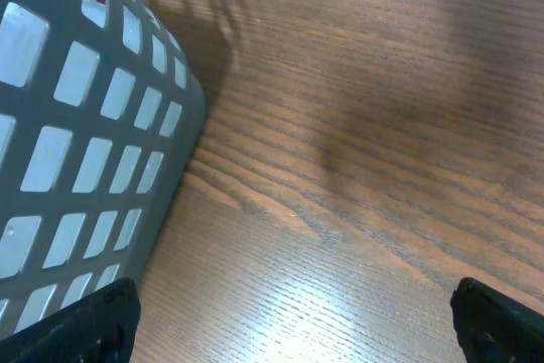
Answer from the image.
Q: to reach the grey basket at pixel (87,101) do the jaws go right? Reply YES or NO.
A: NO
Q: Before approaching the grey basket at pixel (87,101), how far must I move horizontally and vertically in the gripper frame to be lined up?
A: left: 8.1 cm, up: 4.4 cm
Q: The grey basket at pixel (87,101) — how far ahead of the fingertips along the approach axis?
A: 5.9 cm
